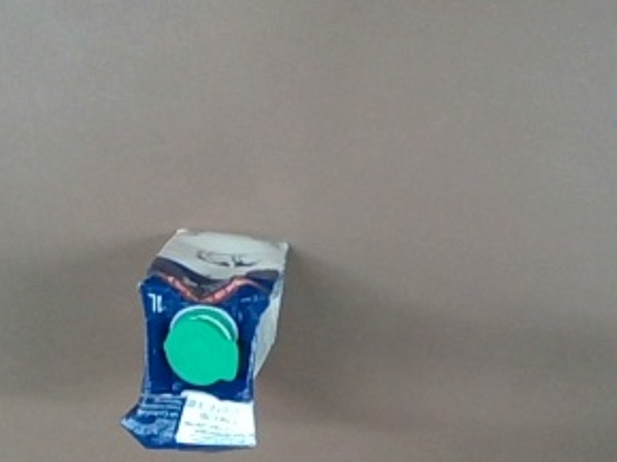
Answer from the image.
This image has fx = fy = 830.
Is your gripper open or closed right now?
I can't tell, because no part of my gripper is visible in this photo.

closest to cam between the surface at (222, 303) and the surface at (437, 15)?
surface at (222, 303)

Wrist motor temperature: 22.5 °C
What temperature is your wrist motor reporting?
My wrist motor is reporting 22.5 °C.

Need depth of the blue gable-top milk carton @ (203, 369) from the camera. In cm, please. Just the number.
37.3

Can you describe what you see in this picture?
A blue and white carton with a green screw cap stands on a plain brownish-grey surface, seen from above.

